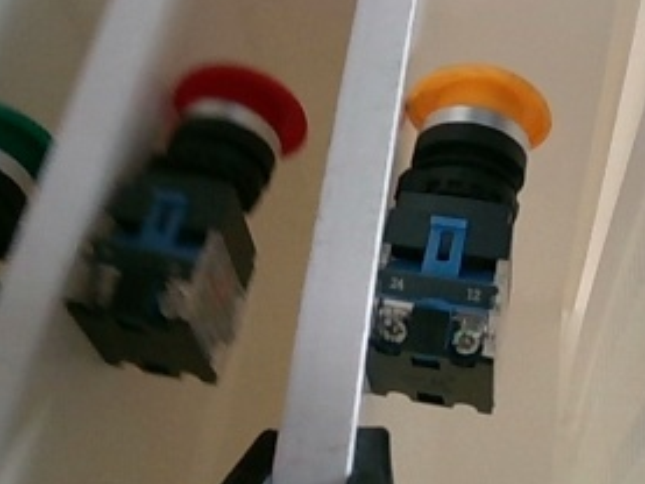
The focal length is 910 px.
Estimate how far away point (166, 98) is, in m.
0.229
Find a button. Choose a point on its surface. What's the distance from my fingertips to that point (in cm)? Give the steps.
Where the fingertips would meet: pixel (316, 481), depth ≈ 16.4 cm
Button: pixel (464, 182), depth ≈ 18.4 cm
Ahead = object depth − fingertip depth = 18.4 − 16.4 = 2.0 cm
Right of the fingertips ≈ 2.9 cm
Down from the fingertips ≈ -5.4 cm
Distance = √(ahead² + right² + down²) = √(2.0² + 2.9² + (-5.4)²) = 6.4 cm
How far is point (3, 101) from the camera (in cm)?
26.7
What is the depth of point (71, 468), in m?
0.194
